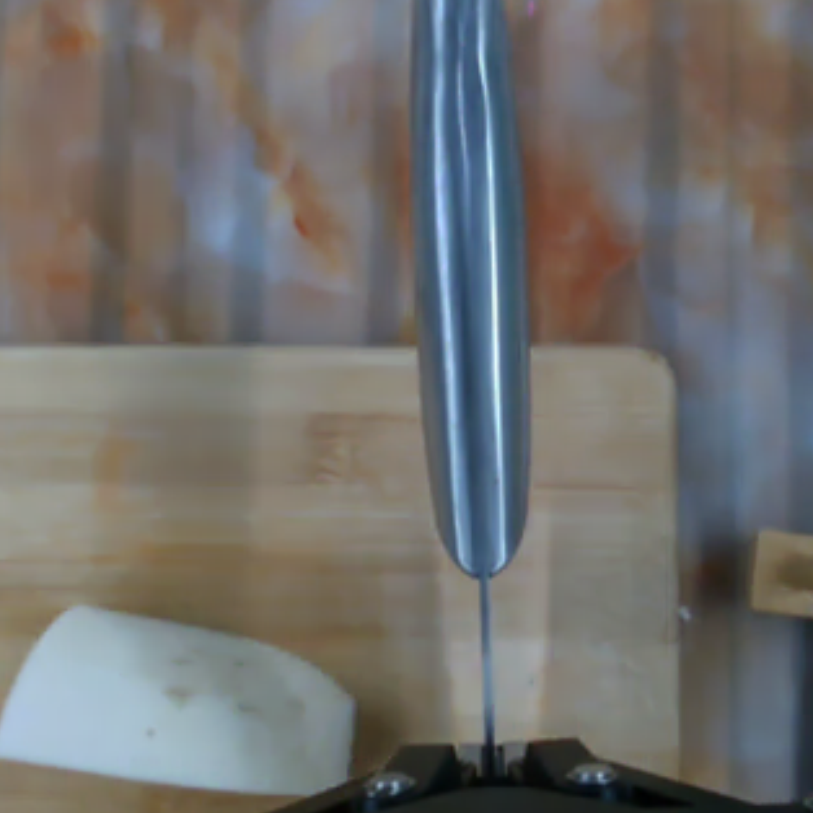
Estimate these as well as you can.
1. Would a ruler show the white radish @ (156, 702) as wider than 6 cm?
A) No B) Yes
A)
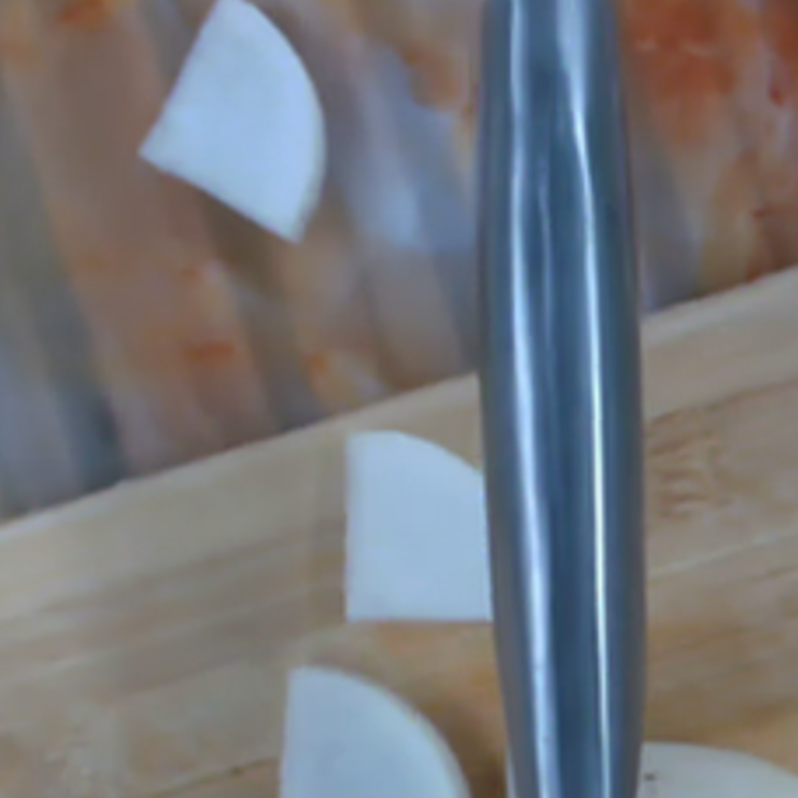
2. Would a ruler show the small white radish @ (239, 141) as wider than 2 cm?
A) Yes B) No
A)
